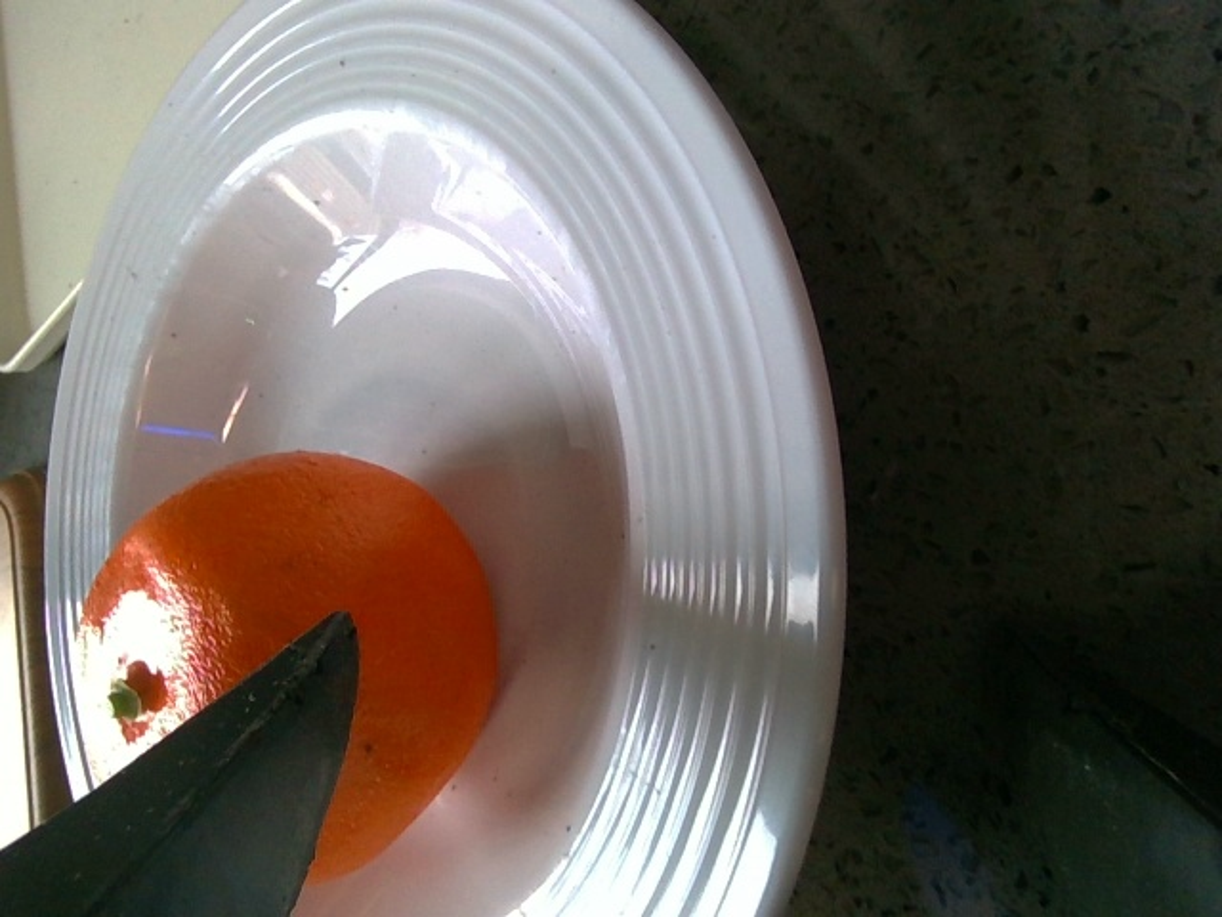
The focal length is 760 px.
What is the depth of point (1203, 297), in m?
0.089
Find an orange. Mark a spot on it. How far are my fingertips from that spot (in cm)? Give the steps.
Where the fingertips would meet: at (670, 638), depth ≈ 10.0 cm
Orange: at (287, 539), depth ≈ 11.6 cm
Forward = object depth - fingertip depth = 11.6 - 10.0 = 1.6 cm
Right of the fingertips ≈ -5.7 cm
Down from the fingertips ≈ -1.1 cm
Total distance = √(forward² + right² + down²) = √(1.6² + (-5.7)² + (-1.1)²) = 6.0 cm
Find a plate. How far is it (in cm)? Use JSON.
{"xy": [461, 243], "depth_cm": 14.4}
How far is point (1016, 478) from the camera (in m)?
0.099
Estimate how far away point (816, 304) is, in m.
0.116
